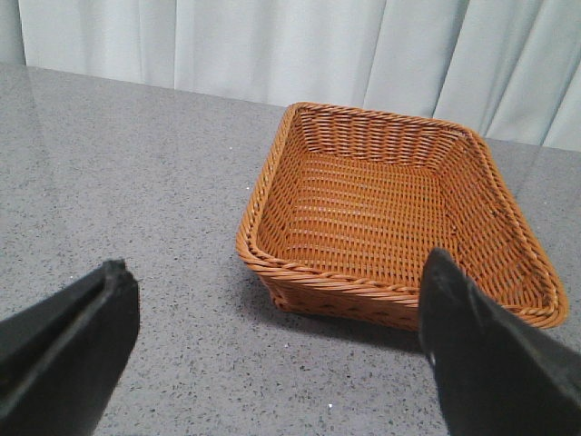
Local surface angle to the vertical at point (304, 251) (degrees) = 89
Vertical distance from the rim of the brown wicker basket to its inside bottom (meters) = 0.058
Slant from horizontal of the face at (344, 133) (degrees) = 72
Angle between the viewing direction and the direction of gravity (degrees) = 55
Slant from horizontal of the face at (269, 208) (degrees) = 65
